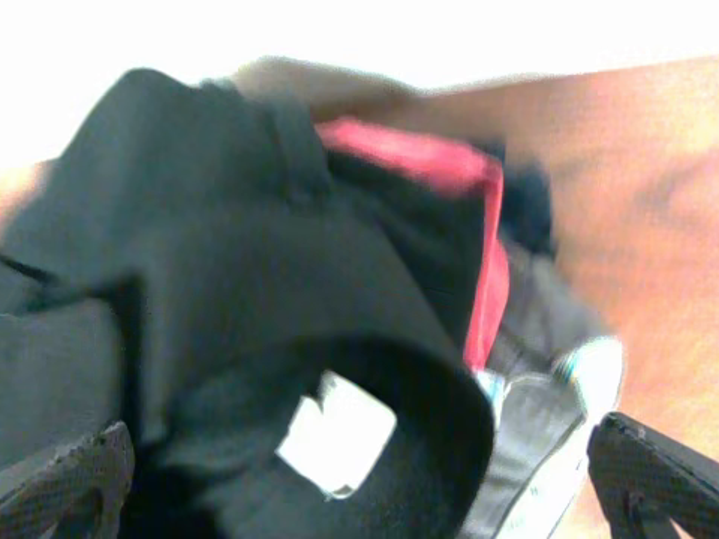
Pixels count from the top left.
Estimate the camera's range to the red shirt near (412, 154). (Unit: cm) 23.6 cm
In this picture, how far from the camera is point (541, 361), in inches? 8.1 in
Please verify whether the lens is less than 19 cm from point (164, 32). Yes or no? No
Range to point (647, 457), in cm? 7.9 cm
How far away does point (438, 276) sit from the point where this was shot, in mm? 203 mm
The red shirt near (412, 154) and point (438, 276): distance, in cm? 6.8 cm
